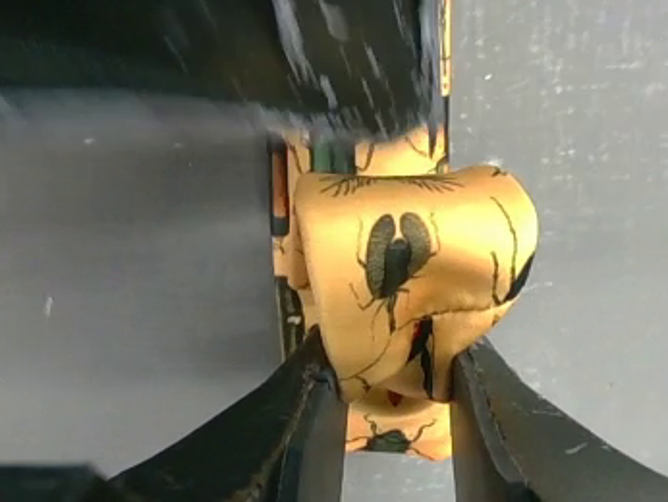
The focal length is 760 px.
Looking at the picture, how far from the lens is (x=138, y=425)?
0.182 m

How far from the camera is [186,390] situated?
180 millimetres

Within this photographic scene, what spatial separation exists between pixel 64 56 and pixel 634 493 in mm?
75

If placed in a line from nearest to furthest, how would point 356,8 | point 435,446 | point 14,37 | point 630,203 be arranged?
point 14,37 < point 356,8 < point 435,446 < point 630,203

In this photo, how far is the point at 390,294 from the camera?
0.364 ft

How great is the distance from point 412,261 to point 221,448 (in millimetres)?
38

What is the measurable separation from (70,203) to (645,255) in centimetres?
13.2

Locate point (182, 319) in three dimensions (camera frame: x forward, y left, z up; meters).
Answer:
(0.176, 0.034, -0.016)

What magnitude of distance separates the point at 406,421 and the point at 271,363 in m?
0.048

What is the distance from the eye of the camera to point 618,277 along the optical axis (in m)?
0.174

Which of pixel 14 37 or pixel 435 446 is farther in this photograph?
pixel 435 446

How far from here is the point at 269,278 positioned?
0.571 ft

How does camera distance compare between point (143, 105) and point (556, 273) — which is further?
point (556, 273)

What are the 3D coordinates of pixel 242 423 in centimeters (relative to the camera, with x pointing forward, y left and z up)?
(9.5, 1.1, -2.2)

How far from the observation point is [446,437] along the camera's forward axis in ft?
0.486

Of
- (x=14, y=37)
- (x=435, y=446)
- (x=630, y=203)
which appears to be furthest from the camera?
(x=630, y=203)

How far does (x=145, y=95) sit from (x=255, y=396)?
1.68 inches

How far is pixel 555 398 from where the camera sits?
0.181 metres

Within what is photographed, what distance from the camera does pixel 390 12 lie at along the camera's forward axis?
0.106 meters

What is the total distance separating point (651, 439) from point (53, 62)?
16.3 centimetres

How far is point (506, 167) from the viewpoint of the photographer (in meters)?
0.168

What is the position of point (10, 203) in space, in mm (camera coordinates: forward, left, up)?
(170, 71, 10)

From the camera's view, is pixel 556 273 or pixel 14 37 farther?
pixel 556 273
